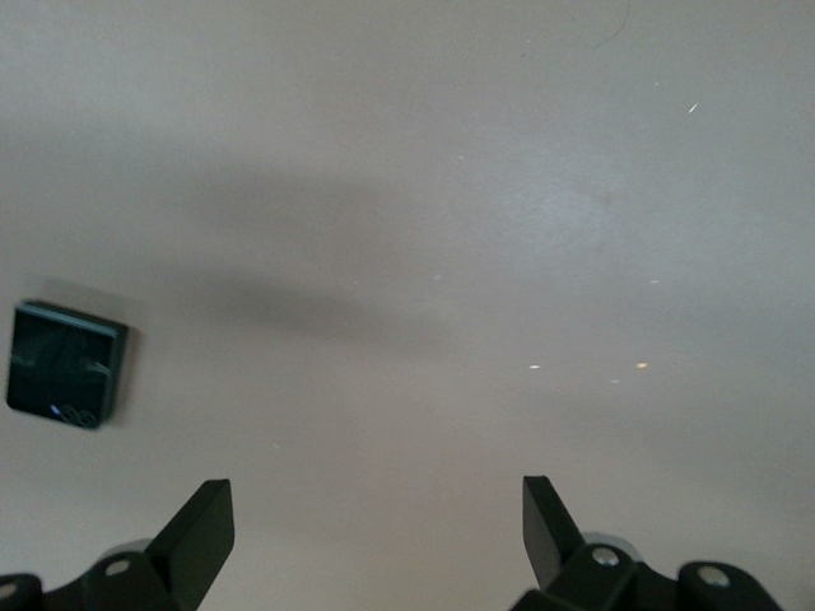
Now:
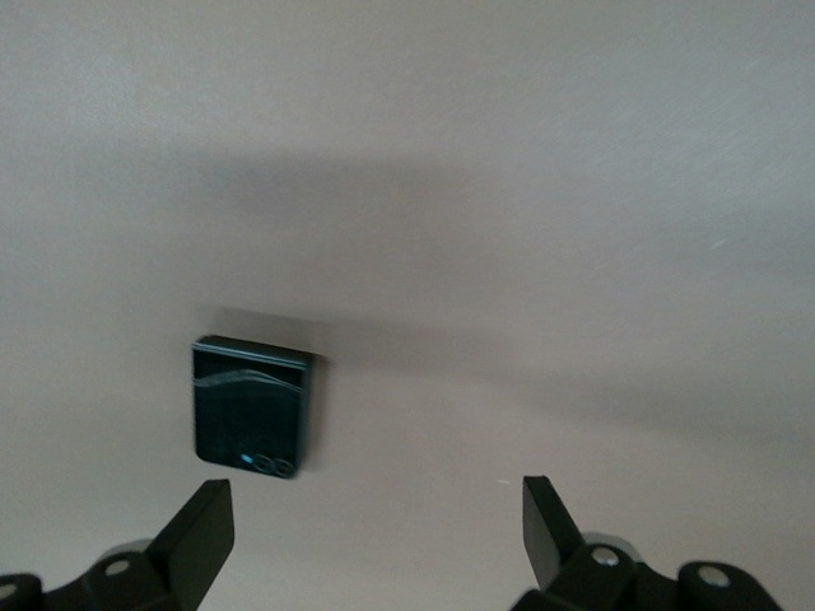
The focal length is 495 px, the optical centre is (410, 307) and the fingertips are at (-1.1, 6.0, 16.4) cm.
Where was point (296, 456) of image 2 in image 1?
[101, 410]
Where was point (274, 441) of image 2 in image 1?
[83, 395]
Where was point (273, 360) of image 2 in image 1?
[88, 327]
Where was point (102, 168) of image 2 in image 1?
out of view
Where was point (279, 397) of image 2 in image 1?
[92, 359]
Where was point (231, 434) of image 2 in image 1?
[43, 387]
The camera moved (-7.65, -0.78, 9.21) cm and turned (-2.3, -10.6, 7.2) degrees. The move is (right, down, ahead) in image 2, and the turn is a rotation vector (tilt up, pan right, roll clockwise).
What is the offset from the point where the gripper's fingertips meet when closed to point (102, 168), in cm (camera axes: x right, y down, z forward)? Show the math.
Same point in image 1: out of view, so can't triangulate
Depth ≈ 28.4 cm
Right of the camera ≈ -17.9 cm
Down from the camera ≈ -8.1 cm
Offset = (right, down, depth) − fingertips = (-17.9, -8.1, 28.4) − (-1.1, 6.0, 16.4) = (-16.8, -14.1, 12.0) cm
Is that point where the fingertips would close? no
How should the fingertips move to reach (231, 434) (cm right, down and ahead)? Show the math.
Same point in image 1: (43, 387)
Lens distortion: too large to triangulate
Depth ≈ 30.5 cm
Right of the camera = (x − centre x) × depth ÷ focal length = (231 − 410) × 30.5 ÷ 495 = -11.0 cm
Down from the camera = (y − centre y) × depth ÷ focal length = (434 − 307) × 30.5 ÷ 495 = 7.8 cm
Offset = (right, down, depth) − fingertips = (-11.0, 7.8, 30.5) − (-1.1, 6.0, 16.4) = (-9.9, 1.8, 14.1) cm
Is that point where the fingertips would close? no
